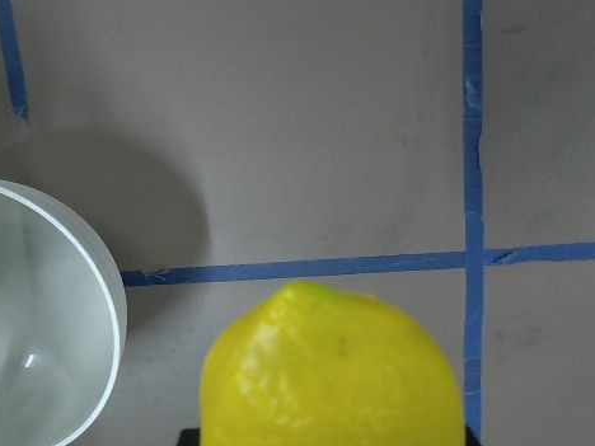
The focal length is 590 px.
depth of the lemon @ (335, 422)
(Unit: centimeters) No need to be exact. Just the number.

13

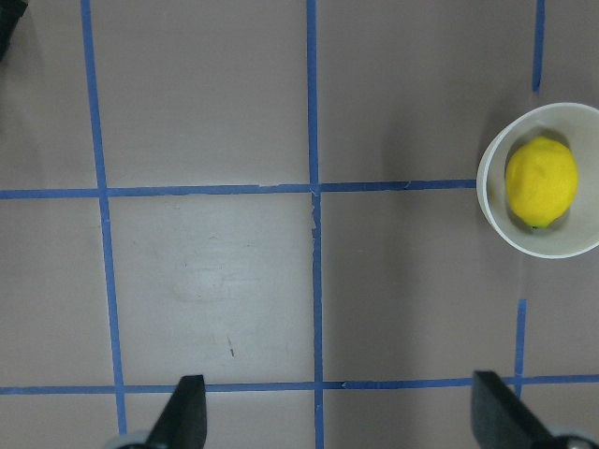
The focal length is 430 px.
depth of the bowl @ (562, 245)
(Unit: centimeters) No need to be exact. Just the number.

45

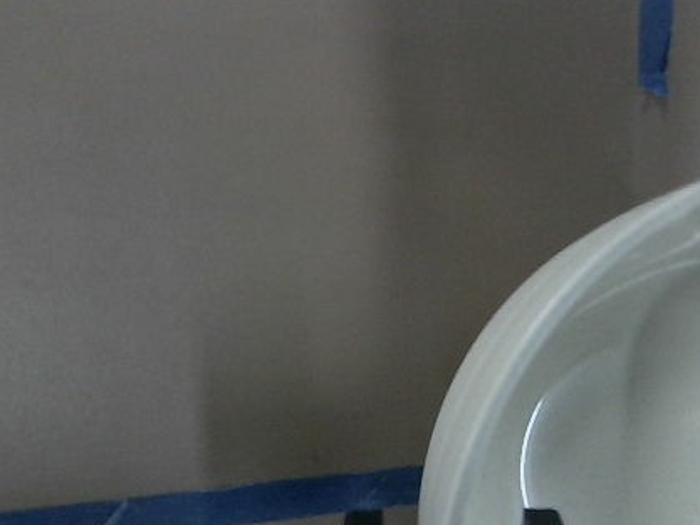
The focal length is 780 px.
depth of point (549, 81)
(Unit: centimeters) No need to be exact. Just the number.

19

